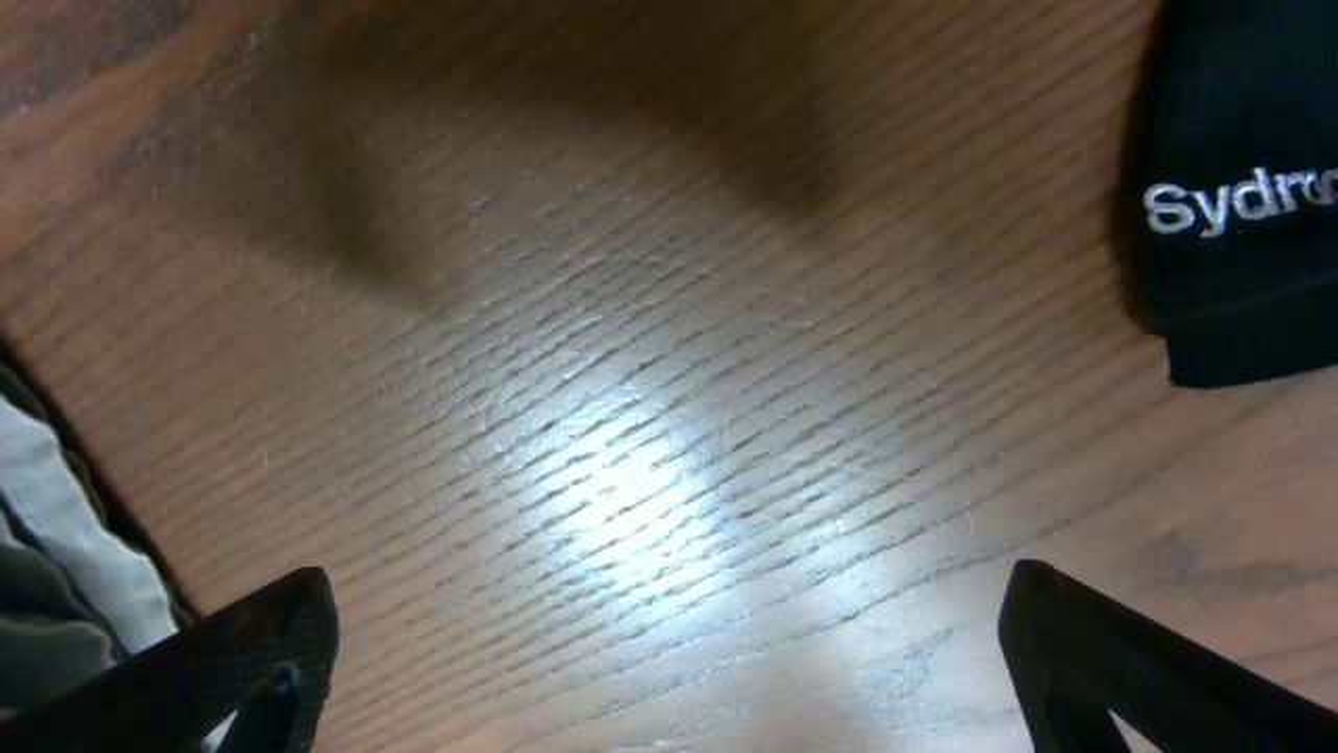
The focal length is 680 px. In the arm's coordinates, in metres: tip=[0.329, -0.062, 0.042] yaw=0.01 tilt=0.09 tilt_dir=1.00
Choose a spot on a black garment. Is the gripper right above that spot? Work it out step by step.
Black garment: at (1234, 157)
Going straight down, the gripper lands at: (650, 451)
Error right in the picture ≈ 0.102 m
Error up in the picture ≈ 0.060 m
Picture right, in the arm's axes = (cos(yaw), sin(yaw)) = (cos(0.01), sin(0.01)) = (1.000, 0.010)
Picture up, in the arm's axes = (-sin(yaw), cos(yaw)) = (-0.010, 1.000)
Move = error right · picture right + error up · picture up = 0.102 · (1.000, 0.010) + 0.060 · (-0.010, 1.000) = (0.101, 0.061) m
Target = tip + move = (0.329, -0.062) + (0.101, 0.061) = (0.430, -0.001) m
Length of the move = √(0.101² + 0.061²) = 0.118 m
Lined up (within 0.02 m)? 0.118 ≥ 0.02, so no
